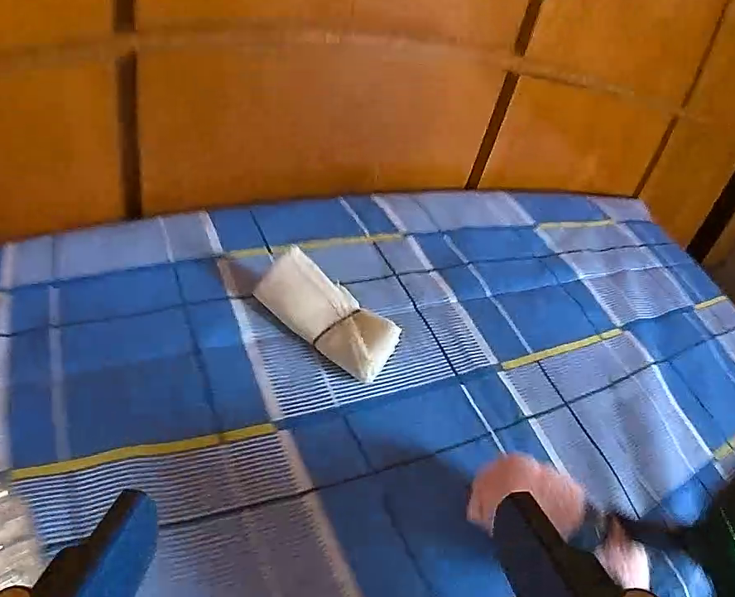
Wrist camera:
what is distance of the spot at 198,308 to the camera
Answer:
35.3 centimeters
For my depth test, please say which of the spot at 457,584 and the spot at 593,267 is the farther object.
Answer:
the spot at 593,267
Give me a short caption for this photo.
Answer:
A gripper reaches over a bed-like surface covered in checked fabric, near wooden paneling.
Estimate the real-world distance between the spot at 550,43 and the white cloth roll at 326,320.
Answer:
40.6 centimeters
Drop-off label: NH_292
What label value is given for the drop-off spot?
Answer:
The drop-off label is NH_292.
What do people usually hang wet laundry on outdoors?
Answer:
A clothesline
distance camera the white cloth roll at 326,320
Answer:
35.1 centimeters
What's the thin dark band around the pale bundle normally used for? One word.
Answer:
Fastening
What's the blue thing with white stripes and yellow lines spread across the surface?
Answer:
A plaid cloth cover
